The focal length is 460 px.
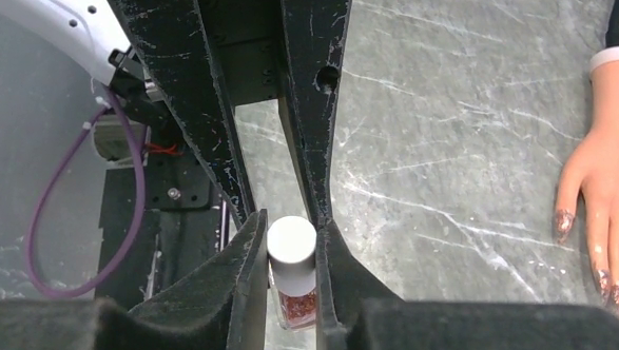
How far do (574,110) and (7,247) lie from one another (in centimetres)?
61.6

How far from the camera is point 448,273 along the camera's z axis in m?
0.437

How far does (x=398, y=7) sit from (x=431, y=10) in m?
0.041

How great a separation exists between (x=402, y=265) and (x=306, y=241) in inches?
12.86

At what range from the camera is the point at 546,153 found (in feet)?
1.572

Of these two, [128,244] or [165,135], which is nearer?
[128,244]

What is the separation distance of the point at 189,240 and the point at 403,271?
0.213 meters

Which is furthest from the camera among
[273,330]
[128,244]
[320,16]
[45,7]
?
[273,330]

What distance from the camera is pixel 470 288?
43.1cm

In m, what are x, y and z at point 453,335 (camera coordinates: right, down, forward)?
(0.010, 0.011, 0.032)

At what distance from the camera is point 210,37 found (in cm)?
14.9

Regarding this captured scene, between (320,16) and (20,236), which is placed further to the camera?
(20,236)

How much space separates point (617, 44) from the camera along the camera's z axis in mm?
496

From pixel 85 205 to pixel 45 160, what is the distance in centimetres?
7.7

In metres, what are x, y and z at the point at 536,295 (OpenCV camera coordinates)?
(0.212, 0.113, 0.426)

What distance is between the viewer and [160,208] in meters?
0.464

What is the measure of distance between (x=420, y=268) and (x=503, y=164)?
5.66 inches

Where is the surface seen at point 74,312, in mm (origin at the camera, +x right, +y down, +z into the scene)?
(-18, 10, 34)

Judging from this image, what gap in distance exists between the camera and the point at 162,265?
448 millimetres

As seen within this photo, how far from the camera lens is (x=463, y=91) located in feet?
1.683

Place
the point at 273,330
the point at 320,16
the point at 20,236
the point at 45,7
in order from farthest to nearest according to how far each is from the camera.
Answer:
the point at 20,236, the point at 273,330, the point at 45,7, the point at 320,16

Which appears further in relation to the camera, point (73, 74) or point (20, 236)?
point (73, 74)

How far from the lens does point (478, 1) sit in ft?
1.840
